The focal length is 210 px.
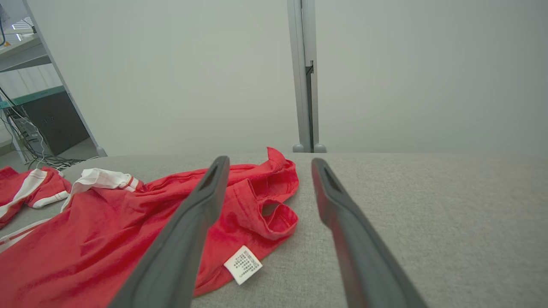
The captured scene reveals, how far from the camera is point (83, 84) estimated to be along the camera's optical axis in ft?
2.710

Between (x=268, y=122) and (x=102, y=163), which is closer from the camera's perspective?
(x=102, y=163)

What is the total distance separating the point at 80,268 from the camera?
20.8 cm

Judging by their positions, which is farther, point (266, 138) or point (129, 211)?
point (266, 138)

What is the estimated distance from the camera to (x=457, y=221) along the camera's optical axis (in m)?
0.219

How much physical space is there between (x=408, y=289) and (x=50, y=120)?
2.352 meters

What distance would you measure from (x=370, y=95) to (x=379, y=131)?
4.58 inches

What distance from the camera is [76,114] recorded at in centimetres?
175.9

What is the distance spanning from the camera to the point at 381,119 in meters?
0.602

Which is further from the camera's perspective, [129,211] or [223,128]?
[223,128]

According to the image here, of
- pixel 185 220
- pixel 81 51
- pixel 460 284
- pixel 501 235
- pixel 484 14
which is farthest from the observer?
pixel 81 51

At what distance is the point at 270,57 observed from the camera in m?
0.598

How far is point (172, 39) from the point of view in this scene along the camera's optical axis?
64.4 cm

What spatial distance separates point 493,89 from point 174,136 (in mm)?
1008

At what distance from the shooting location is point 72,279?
0.642 feet

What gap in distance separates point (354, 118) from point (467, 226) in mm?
449

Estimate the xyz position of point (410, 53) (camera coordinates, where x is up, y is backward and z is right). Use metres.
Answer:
(0.244, -0.508, 0.343)

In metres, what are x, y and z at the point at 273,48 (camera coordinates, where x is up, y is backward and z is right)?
(0.290, -0.586, 0.004)

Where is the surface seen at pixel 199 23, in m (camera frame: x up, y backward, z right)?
(0.375, -0.602, -0.214)

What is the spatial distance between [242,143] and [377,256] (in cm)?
72.0

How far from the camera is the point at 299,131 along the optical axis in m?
0.688

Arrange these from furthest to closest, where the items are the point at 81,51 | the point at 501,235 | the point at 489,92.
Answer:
1. the point at 81,51
2. the point at 489,92
3. the point at 501,235

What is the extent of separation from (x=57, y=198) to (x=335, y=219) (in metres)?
0.500
